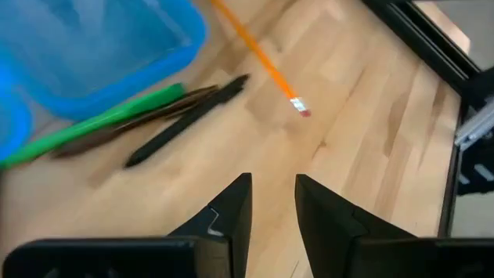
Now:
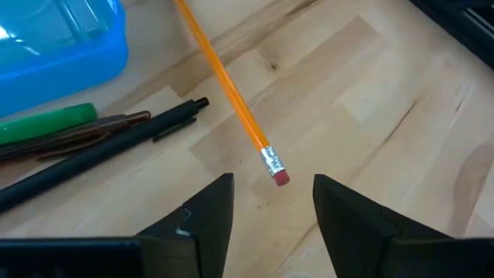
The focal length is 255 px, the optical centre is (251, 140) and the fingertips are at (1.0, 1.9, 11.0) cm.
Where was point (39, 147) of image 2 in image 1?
[164, 111]
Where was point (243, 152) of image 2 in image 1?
[277, 103]
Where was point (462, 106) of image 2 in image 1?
[390, 69]
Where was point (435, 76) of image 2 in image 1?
[374, 50]
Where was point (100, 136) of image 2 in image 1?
[194, 102]
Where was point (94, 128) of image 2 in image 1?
[189, 97]
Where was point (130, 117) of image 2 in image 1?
[206, 89]
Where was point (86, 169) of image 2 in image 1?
[191, 123]
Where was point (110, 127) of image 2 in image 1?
[199, 95]
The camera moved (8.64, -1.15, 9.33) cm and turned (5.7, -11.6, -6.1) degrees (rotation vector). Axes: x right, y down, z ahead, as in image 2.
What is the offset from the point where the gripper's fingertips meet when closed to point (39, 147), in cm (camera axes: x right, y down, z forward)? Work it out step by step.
In image 1: (164, 111)
Lens distortion: small
Corrected for the turn = (164, 111) rotated by (-5.7, 11.6, 6.1) degrees = (221, 131)
Parallax in x = 221 - 39 = 182 px
Pixels from centre = 221 - 251 = -30 px
Depth = (focal length * move right - pixels from centre * move ahead) / parallax = (255 * 8.64 - (-30) * 9.33) / 182 = (2203.2 - (-279.9)) / 182 = 2483.1 / 182 = 13.6 cm
Right of the camera: about -11.5 cm
Down from the camera: about 0.4 cm
From the fingertips = (right, down, depth) - fingertips = (-11.5, 0.4, 13.6) - (1.0, 1.9, 11.0) = (-12.5, -1.5, 2.6) cm
Between the fingers? no
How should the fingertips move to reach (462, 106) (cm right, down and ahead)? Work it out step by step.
In image 1: (390, 69)
Lens distortion: small
Corrected for the turn = (390, 69) rotated by (-5.7, 11.6, 6.1) degrees = (469, 107)
Parallax in x = 469 - 462 = 7 px, too small to triangulate
Depth by eye: about 24.0 cm
Right of the camera: about 20.2 cm
Down from the camera: about -3.2 cm
From the fingertips = (right, down, depth) - fingertips = (20.2, -3.2, 24.0) - (1.0, 1.9, 11.0) = (19.2, -5.1, 13.0) cm
Between the fingers? no
